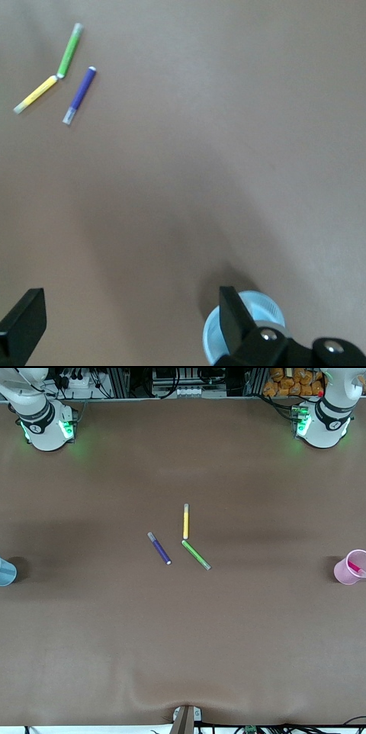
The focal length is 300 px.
The sideways correction needed to align the end effector with the blue cup at [264, 310] is 15.1 cm to the right.
Depth-wise, along the approach, the blue cup at [264, 310] lies in front of the fingers by 18.5 cm.
In the eye-in-hand camera, the up/down gap between the gripper's aim and the blue cup at [264, 310] is 11.8 cm down.
